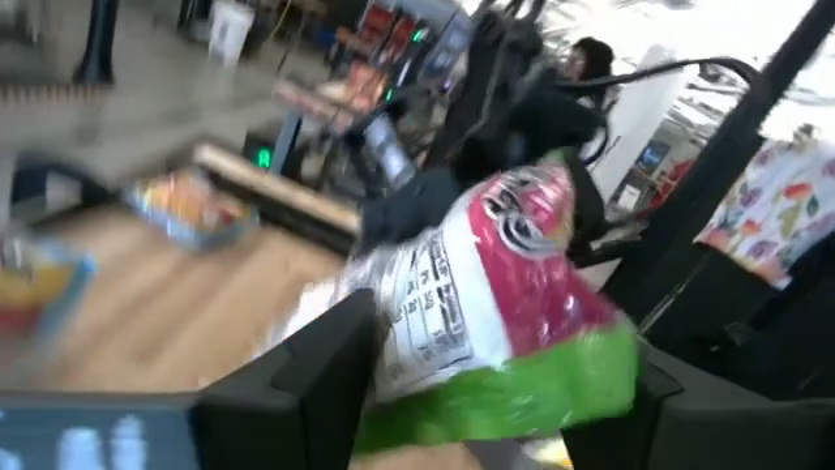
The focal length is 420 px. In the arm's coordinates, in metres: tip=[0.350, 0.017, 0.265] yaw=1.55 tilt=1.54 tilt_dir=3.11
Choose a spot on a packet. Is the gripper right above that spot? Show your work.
Packet: at (502, 313)
Spot straight below the gripper: below the image
Error right in the image: about -0.001 m
Error up in the image: about -0.025 m, after correcting for the viewing angle (in raw pixels, the point is above the landing spot)
Image right, in the arm's axes = (cos(yaw), sin(yaw)) = (cos(1.55), sin(1.55)) = (0.021, 1.000)
Image up, in the arm's axes = (-sin(yaw), cos(yaw)) = (-1.000, 0.021)
Move = error right * image right + error up * image up = -0.001 * (0.021, 1.000) + (-0.025) * (-1.000, 0.021) = (0.025, -0.002) m
Goal = tip + move = (0.350, 0.017) + (0.025, -0.002) = (0.375, 0.015) m
Length of the move = sqrt(0.025^2 + (-0.002)^2) = 0.025 m
Lined up (within 0.02 m)? 0.025 >= 0.02, so no
